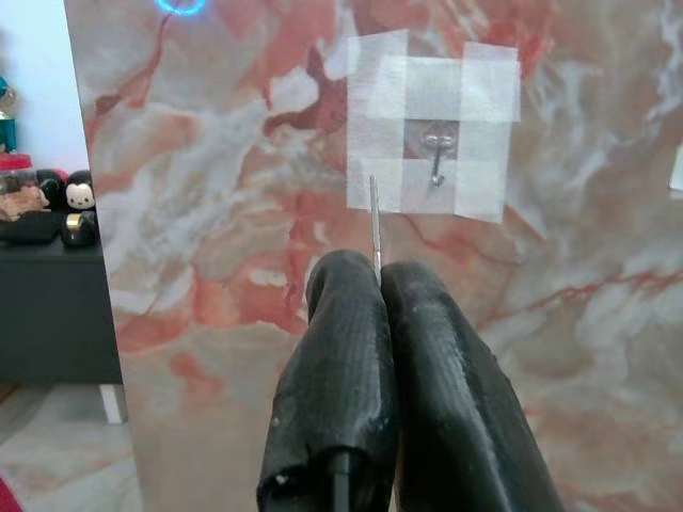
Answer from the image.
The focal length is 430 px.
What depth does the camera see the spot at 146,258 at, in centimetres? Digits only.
26.3
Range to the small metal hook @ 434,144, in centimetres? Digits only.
25.6
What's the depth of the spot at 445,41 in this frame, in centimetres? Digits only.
23.8
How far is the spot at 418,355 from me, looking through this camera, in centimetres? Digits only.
6.3
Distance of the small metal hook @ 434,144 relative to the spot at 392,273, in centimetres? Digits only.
18.9
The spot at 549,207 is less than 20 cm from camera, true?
No
